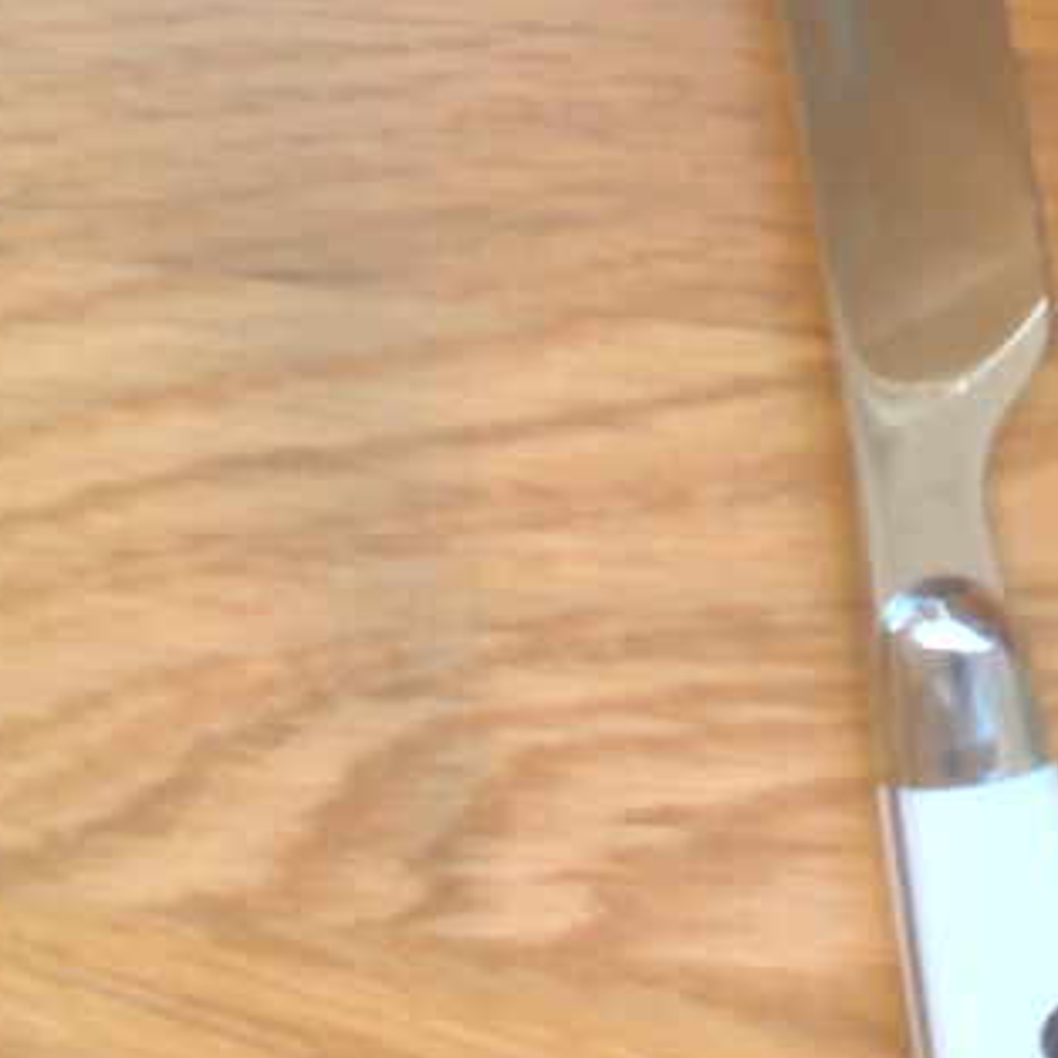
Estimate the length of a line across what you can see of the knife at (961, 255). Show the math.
Real size ≈ 1.7 cm
Endpoints: (825, 274), (1039, 245)
Size in the image = √((1039 - 825)² + (274 - 245)²) = 216 px
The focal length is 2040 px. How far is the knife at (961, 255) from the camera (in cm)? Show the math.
Distance from the camera = focal length · real size / size in the image = 2040 · 1.7 / 216 = 16.1 cm
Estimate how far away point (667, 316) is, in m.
0.160
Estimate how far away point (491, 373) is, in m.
0.159
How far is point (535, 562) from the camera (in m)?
0.159
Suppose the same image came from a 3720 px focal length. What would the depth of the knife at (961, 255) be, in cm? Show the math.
Distance from the camera = focal length · real size / size in the image = 3720 · 1.7 / 216 = 29.3 cm
